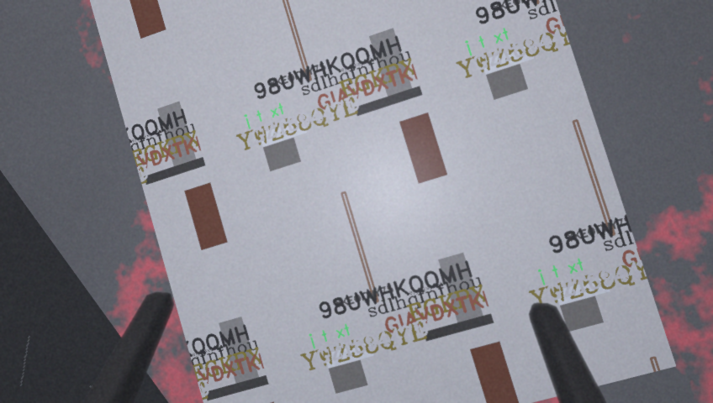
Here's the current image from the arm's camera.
Prompt: Side offset from my fingertips to the sheet of paper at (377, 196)? Answer in a sentence.
Response: It's 0.010 metres right.

Prompt: What is the depth gap between the gripper fingertips and the sheet of paper, along the approach direction only? Tell me briefly.
Response: 0.089 metres more.

Prompt: Distance of pixel (18, 162) from the gripper fingertips? Tell me briefly.
Response: Around 0.206 metres to pixel (18, 162).

Prompt: Is pixel (660, 300) left or right of the robot hand? Tell me briefly.
Response: Right for pixel (660, 300).

Prompt: lateral offset of pixel (689, 402) from the end effector's fingertips. Tell me briefly.
Response: About 0.144 metres right, I think.

Prompt: If the hand keeps moving straight where it points, how far until the fingertips are level with pixel (689, 402)? Tell me briefly.
Response: 0.028 metres forward.

Prompt: Estimate depth: pixel (660, 300). Answer in a sentence.
Response: Pixel (660, 300) sits about 0.201 metres away.

